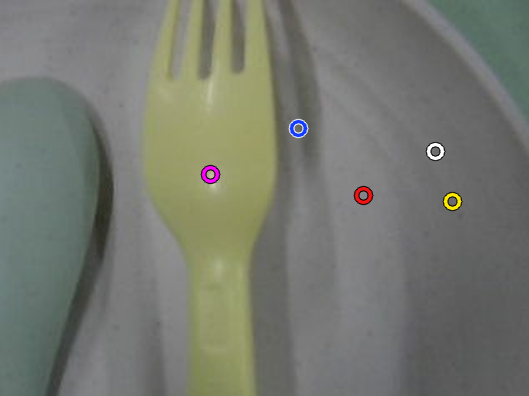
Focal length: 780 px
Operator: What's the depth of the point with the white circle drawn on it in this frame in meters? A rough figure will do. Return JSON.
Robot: {"answer_m": 0.16}
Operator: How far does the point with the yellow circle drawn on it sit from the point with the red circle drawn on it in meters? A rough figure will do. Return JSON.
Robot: {"answer_m": 0.02}
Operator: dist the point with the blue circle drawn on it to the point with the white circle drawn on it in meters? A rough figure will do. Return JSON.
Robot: {"answer_m": 0.03}
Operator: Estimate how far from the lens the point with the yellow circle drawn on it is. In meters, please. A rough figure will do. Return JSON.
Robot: {"answer_m": 0.16}
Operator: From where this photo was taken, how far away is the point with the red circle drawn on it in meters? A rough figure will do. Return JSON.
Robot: {"answer_m": 0.17}
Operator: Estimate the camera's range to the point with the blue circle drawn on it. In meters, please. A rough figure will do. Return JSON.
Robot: {"answer_m": 0.17}
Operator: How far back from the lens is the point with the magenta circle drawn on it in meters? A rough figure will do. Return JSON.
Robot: {"answer_m": 0.16}
